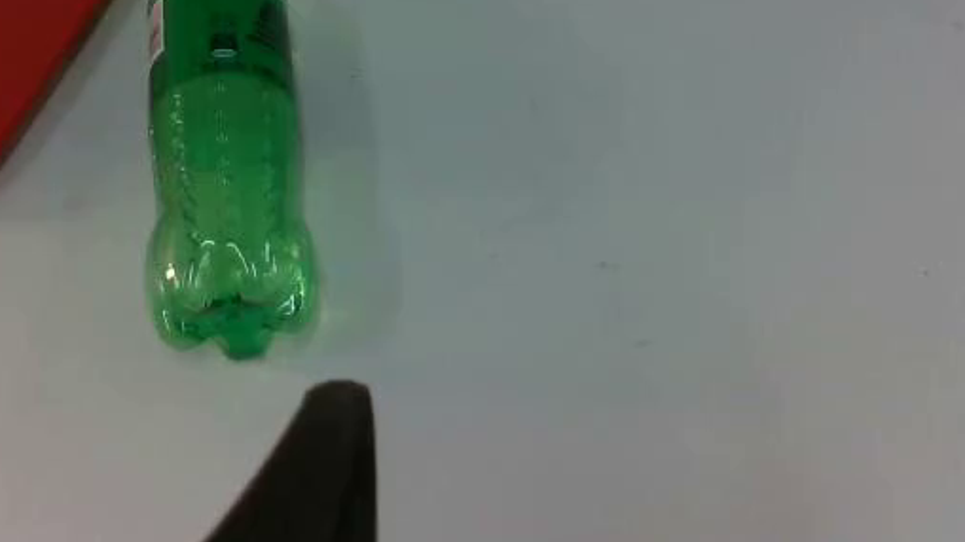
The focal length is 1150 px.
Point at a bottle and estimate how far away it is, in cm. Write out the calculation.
Pixel: (230, 275)
Opposite edges: (150, 121), (298, 121)
Apparent size = 298 - 150 = 148 px
Actual size ≈ 5.7 cm
Distance from the camera = focal length × actual size / apparent size = 1150 × 5.7 / 148 = 44.3 cm
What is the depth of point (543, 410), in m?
0.42
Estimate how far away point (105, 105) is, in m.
0.52
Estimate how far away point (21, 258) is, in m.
0.47
